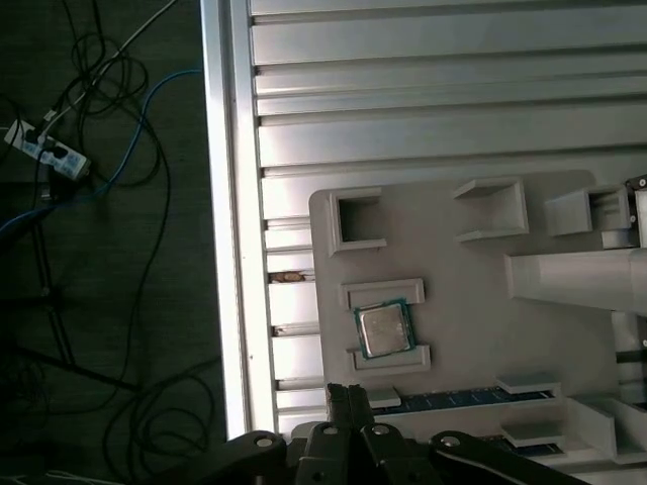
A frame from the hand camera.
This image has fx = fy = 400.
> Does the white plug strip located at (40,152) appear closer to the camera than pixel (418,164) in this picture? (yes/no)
No.
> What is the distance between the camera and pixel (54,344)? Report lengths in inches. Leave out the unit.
43.8
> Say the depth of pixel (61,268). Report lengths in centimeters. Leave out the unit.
113.5
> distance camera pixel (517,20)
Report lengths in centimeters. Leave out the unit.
31.1
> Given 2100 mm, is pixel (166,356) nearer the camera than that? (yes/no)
Yes.
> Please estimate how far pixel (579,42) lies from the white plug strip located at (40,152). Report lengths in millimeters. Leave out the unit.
1266
